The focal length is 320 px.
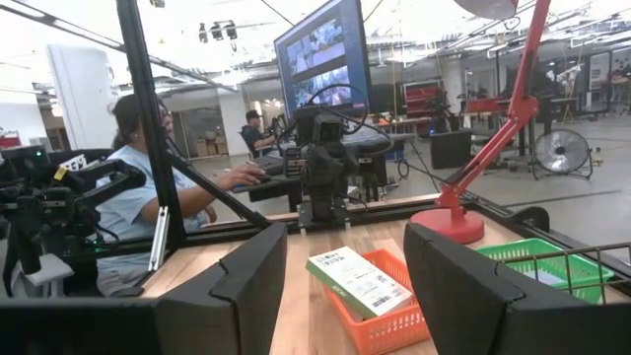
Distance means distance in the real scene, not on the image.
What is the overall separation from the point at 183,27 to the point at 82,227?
4.280m

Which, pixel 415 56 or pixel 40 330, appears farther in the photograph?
pixel 415 56

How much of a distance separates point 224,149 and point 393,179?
2.484m

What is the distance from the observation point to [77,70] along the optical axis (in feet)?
12.555

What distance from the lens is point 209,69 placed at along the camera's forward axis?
14.554 feet

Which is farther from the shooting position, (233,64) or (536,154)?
(233,64)

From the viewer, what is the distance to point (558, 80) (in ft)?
13.141

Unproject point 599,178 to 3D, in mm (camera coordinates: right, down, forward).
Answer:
(2954, -11, 3309)

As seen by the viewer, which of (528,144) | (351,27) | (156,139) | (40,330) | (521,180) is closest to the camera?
(40,330)

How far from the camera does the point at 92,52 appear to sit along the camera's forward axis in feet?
12.976

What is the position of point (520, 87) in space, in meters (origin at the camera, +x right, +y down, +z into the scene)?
(0.380, -0.173, 0.594)

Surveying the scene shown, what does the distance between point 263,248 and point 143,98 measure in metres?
0.752

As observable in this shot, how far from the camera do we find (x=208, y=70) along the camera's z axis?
4435 millimetres

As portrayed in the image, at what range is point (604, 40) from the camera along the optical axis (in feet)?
12.594

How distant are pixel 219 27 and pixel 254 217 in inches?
170.44

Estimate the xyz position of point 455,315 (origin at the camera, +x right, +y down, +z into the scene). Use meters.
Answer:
(0.033, 0.032, 0.076)

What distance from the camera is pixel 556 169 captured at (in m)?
3.709

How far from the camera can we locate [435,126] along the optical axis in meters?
4.479

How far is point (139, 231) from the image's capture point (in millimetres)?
852

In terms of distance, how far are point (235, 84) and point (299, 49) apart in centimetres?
329.8

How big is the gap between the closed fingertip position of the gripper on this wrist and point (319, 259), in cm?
32.4

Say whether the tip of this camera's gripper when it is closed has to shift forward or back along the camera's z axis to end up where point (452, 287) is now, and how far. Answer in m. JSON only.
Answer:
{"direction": "back", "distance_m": 0.033}

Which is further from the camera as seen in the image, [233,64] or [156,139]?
[233,64]

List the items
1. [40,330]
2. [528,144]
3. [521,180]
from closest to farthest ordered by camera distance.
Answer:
[40,330]
[521,180]
[528,144]

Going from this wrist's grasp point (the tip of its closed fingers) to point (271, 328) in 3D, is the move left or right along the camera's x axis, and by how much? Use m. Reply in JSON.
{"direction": "left", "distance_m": 0.023}

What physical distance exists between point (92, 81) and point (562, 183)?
560.2 cm

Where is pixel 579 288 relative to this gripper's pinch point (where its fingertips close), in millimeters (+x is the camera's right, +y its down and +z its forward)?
(259, 93, 217)
